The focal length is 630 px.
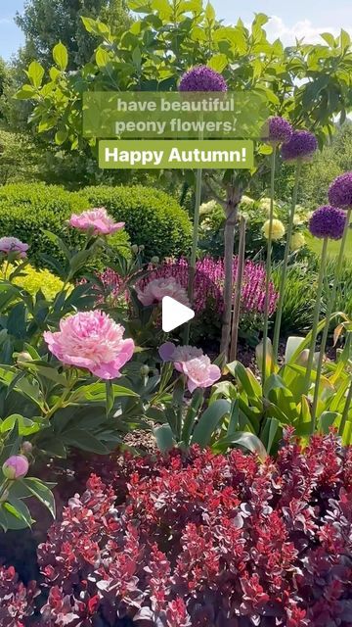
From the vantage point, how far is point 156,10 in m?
2.82

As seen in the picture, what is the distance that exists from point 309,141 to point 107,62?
3.52 ft

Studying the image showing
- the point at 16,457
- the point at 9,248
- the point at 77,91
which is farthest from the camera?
the point at 77,91

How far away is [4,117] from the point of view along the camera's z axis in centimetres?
1789

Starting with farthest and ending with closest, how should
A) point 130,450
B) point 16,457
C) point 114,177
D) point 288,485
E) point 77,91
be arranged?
1. point 114,177
2. point 77,91
3. point 130,450
4. point 288,485
5. point 16,457

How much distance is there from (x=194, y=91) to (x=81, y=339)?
1.36 metres

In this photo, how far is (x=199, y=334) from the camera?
4168mm

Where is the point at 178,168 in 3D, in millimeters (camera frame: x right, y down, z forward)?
(12, -691, 3012)

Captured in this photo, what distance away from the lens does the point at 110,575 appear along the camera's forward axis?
1339 millimetres

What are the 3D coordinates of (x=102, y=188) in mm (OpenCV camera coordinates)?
(-944, -1595, 8039)

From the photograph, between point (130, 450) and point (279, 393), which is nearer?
point (130, 450)

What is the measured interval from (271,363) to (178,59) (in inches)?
58.1

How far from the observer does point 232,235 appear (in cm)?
342

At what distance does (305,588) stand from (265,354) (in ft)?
4.38

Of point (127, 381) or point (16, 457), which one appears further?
point (127, 381)

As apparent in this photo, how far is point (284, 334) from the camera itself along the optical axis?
4.98 meters

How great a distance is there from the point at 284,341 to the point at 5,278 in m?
2.84

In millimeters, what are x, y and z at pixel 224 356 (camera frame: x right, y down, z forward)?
(220, 193, 2855)

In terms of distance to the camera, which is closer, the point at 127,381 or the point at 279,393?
the point at 127,381

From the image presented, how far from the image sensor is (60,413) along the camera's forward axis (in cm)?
185

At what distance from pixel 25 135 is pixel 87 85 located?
1376 centimetres

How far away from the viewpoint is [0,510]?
147 centimetres

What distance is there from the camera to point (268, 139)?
2.40 m
